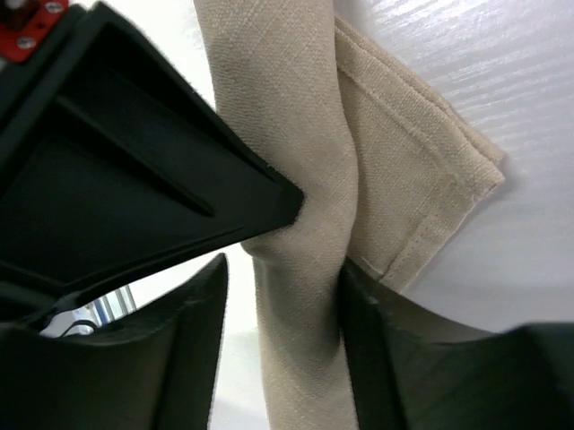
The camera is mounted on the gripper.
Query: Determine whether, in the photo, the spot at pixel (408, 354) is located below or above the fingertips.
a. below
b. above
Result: a
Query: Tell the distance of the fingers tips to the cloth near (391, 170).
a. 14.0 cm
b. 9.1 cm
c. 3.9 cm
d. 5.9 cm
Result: d
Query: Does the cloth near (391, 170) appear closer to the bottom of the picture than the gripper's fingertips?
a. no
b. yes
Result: a
